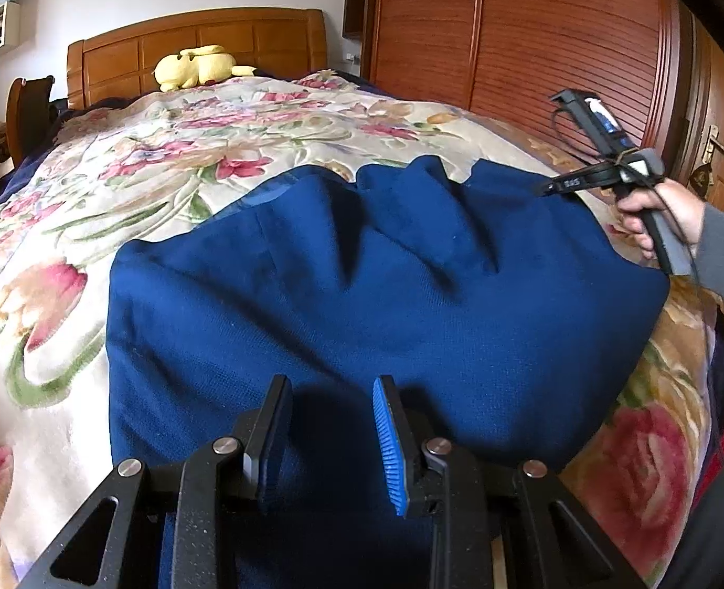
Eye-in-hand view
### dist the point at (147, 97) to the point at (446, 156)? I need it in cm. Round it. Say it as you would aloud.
One hundred twenty centimetres.

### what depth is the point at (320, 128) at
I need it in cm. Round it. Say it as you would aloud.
Fifty-nine centimetres.

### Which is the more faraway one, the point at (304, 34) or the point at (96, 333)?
The point at (304, 34).

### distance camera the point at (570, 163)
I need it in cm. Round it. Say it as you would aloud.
Fifty-seven centimetres.

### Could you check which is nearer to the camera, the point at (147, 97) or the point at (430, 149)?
The point at (430, 149).

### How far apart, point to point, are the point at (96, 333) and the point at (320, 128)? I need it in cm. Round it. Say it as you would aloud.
Fifty-seven centimetres.

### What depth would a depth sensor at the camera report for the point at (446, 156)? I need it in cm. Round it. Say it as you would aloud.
Fifty-five centimetres.

